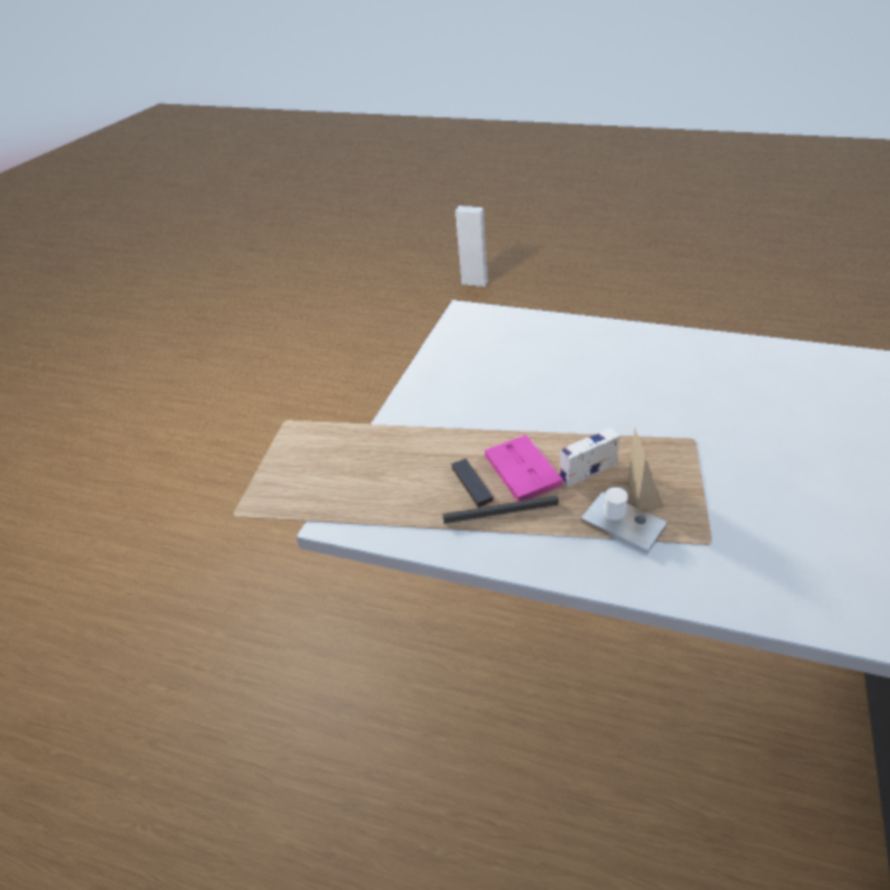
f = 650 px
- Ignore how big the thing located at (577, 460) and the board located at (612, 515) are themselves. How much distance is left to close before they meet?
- 0.041 metres
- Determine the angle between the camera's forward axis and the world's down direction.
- 48°
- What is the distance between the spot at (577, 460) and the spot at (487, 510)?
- 0.147 metres
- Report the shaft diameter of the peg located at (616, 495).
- 0.029 metres
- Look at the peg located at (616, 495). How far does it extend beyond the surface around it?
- 0.034 metres
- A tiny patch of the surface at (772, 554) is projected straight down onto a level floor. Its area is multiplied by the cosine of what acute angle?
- 0°
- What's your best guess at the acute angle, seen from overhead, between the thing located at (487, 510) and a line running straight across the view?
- 7°
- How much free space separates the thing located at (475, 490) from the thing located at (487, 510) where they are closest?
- 0.011 metres
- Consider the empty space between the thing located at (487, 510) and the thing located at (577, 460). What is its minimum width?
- 0.032 metres
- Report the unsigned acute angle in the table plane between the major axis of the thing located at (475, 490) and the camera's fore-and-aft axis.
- 19°
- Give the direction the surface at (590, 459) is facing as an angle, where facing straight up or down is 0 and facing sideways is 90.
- 89°
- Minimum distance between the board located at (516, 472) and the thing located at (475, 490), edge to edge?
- 0.030 metres
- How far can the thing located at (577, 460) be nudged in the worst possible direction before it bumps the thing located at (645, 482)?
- 0.031 metres
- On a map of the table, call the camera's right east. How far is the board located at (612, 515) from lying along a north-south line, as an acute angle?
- 45°
